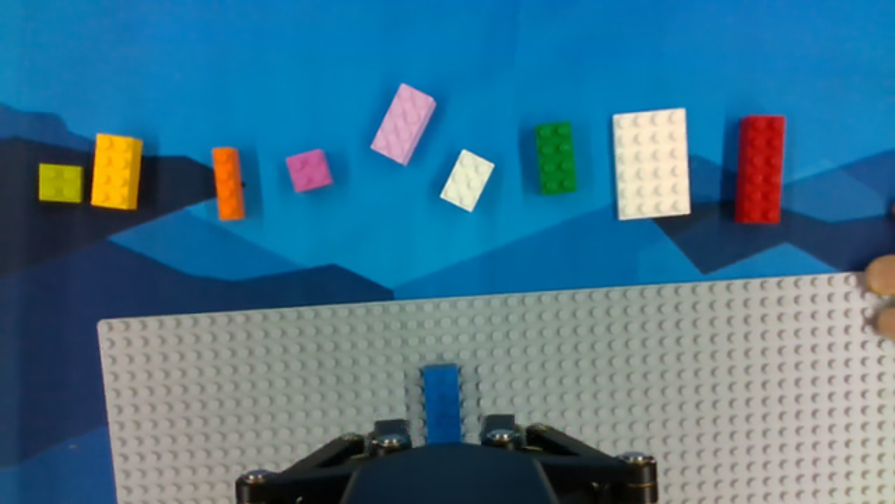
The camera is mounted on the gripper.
To get the grey studded baseplate near x=725, y=377 sliding toward the blue block near x=439, y=375, which side of it do I hit, right or left, camera view? Right
Which way, left or right, would the green brick near x=551, y=133 travel in the picture if someone kicked it straight at the grey studded baseplate near x=725, y=377? Right
To give the green brick near x=551, y=133 more sideways clearance from the small red Lego block near x=762, y=128, which way should the green brick near x=551, y=133 be slid in the image, left or right? Left
Is the list [the blue block near x=439, y=375, the small red Lego block near x=762, y=128] already sorted by image x from largest to smallest, with x growing rightward? No
Suppose the image is mirrored top-to-bottom; is the grey studded baseplate near x=725, y=377 then positioned higher in it than the green brick near x=551, y=133? Yes
